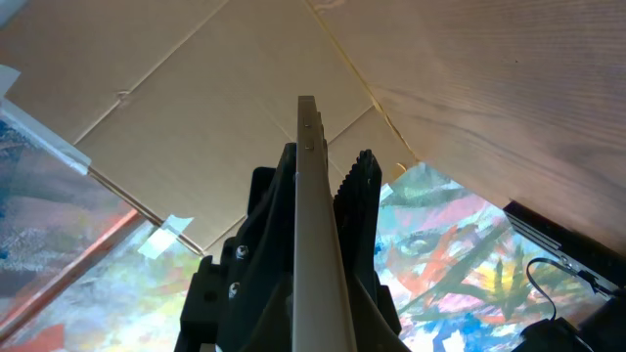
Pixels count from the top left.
Pick the farther one: the spot at pixel (488, 117) or the spot at pixel (59, 244). -> spot at pixel (59, 244)
Give me the range from the camera to the spot at pixel (120, 333). Give it in mm. Number only. -> 877
From the spot at pixel (120, 333), how far is the spot at pixel (488, 117) in mm? Number only. -> 1031
distance from camera to the spot at pixel (177, 262) in mm? Number only. -> 832
How far from the camera would you say the spot at pixel (93, 239) is in mm? Number only. -> 763
What's the depth to the spot at pixel (441, 147) in mm? Number only. -> 606
